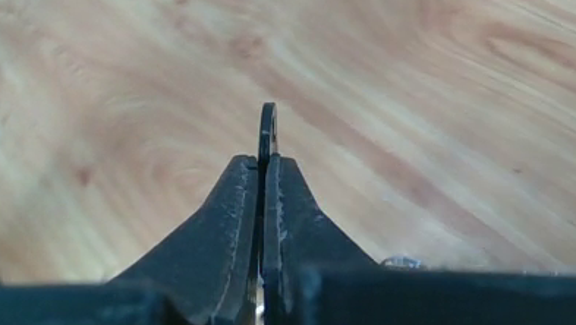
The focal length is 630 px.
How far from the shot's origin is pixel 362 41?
1.273 feet

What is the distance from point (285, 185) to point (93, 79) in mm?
428

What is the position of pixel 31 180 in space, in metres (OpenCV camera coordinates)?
(-0.215, 0.015, 0.523)

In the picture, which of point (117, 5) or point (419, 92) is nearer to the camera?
point (419, 92)

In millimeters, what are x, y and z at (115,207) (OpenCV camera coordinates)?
(-128, 32, 464)

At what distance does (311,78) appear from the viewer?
0.40 meters

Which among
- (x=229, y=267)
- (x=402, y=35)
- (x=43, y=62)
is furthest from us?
(x=43, y=62)

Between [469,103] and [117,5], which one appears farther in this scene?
[117,5]

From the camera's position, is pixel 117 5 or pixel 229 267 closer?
pixel 229 267

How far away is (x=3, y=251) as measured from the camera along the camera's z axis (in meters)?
0.52

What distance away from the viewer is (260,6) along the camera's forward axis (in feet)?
1.43

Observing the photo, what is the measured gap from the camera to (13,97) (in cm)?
56.2

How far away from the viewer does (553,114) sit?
1.058 feet

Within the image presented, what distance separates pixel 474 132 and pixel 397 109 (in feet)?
0.15

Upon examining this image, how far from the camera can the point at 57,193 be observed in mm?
501

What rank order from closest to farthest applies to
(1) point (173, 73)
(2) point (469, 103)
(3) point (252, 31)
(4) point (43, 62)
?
(2) point (469, 103) < (3) point (252, 31) < (1) point (173, 73) < (4) point (43, 62)

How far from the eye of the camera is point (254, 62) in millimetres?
428

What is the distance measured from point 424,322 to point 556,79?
323 millimetres

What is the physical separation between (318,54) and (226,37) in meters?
0.08

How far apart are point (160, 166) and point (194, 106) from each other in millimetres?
49

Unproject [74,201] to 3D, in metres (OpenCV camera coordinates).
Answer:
(-0.167, 0.030, 0.489)

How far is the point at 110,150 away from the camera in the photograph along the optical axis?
48.1cm

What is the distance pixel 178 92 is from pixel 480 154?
0.22 m
